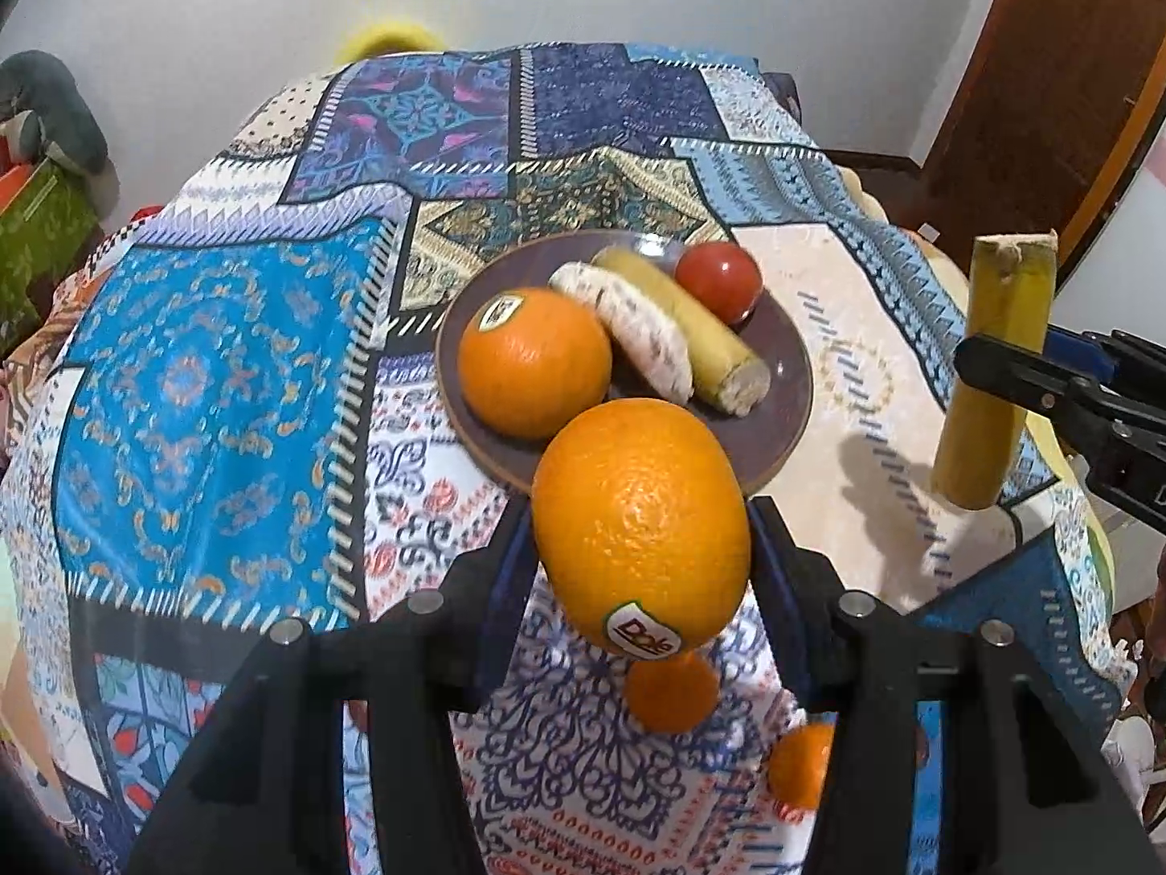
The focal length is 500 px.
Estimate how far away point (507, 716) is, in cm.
14.7
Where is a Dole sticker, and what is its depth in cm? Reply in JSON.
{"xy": [644, 631], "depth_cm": 8.6}
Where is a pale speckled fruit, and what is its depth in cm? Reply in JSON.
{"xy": [636, 334], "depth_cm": 21.2}
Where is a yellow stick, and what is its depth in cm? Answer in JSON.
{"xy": [684, 338], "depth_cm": 21.9}
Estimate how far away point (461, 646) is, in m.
0.064
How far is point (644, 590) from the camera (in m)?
0.084
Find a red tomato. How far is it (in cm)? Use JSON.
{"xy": [718, 280], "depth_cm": 25.8}
